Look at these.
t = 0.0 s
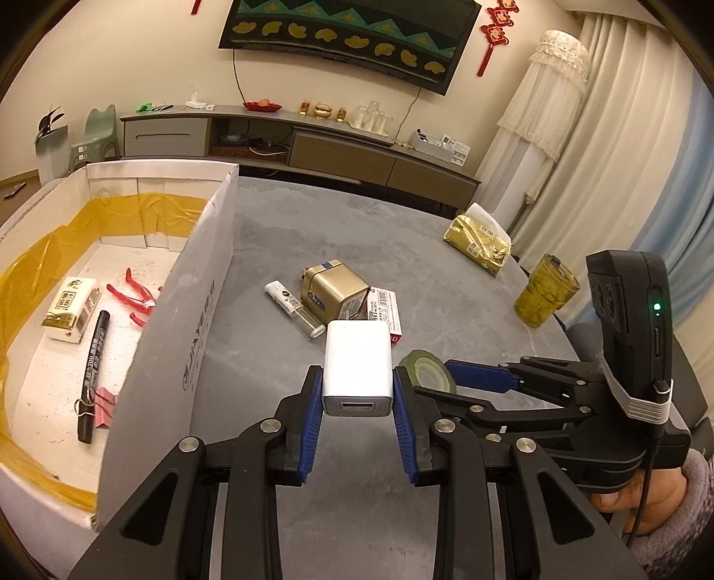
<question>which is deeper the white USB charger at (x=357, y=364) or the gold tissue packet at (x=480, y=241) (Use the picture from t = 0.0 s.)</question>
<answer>Comparing how far the white USB charger at (x=357, y=364) and the gold tissue packet at (x=480, y=241) are from the camera, the farther is the gold tissue packet.</answer>
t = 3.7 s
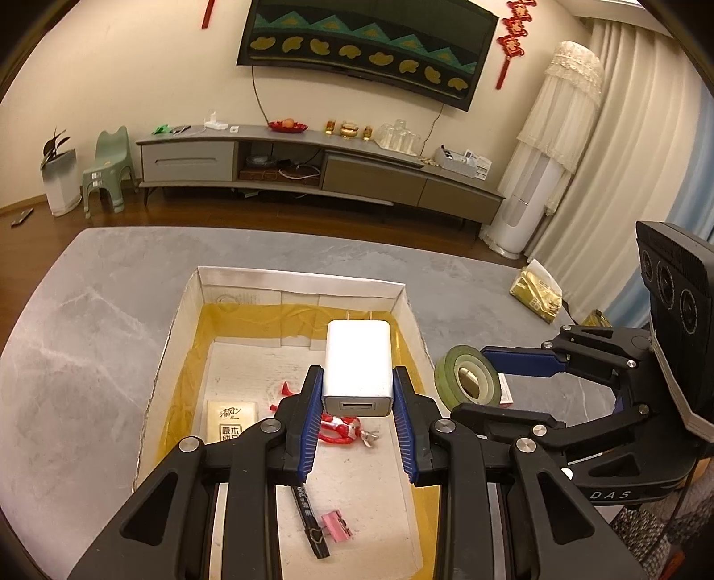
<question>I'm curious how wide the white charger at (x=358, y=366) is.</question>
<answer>Edge to edge, the white charger at (x=358, y=366) spans 3.0 centimeters.</answer>
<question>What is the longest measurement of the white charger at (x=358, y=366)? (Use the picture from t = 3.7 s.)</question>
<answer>In real life, the white charger at (x=358, y=366) is about 4.5 centimeters long.</answer>
